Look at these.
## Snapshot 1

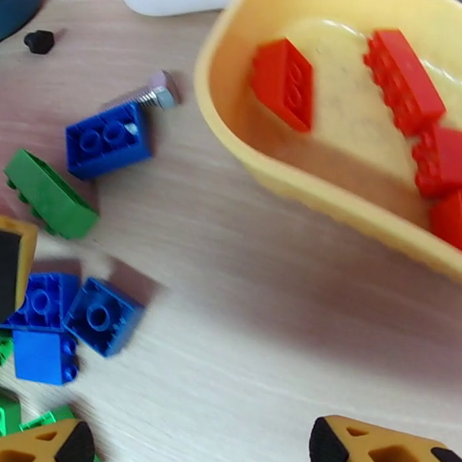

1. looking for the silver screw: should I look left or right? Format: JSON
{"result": "left"}
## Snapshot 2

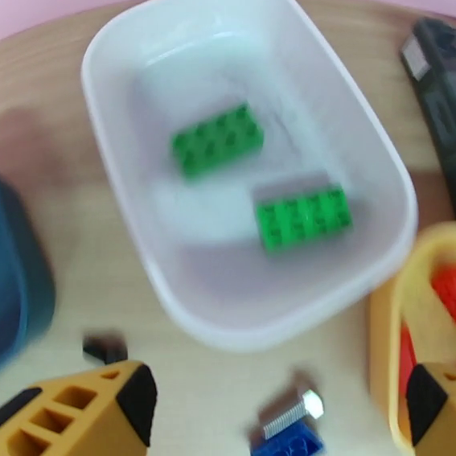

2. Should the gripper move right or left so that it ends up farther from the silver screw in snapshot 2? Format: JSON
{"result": "left"}
